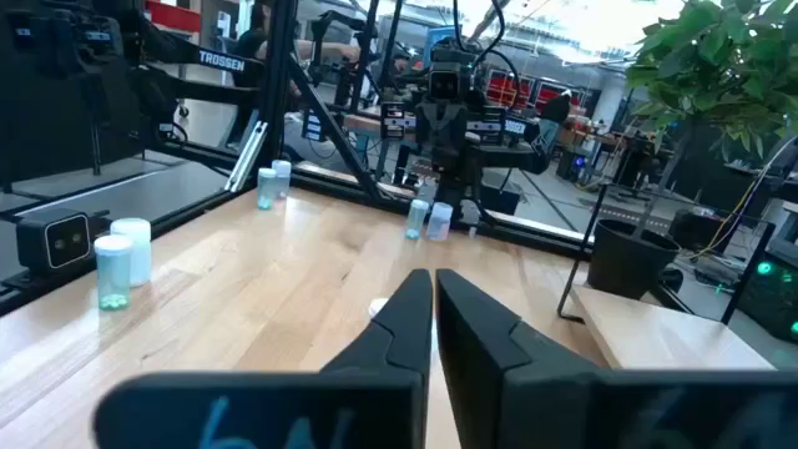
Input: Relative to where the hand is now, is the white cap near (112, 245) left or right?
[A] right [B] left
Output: B
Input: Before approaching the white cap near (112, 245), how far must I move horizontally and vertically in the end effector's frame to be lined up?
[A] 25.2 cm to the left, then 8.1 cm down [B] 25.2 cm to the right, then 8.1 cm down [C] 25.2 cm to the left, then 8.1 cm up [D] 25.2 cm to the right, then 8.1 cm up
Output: A
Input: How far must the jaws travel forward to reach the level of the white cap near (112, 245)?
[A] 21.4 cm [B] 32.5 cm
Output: A
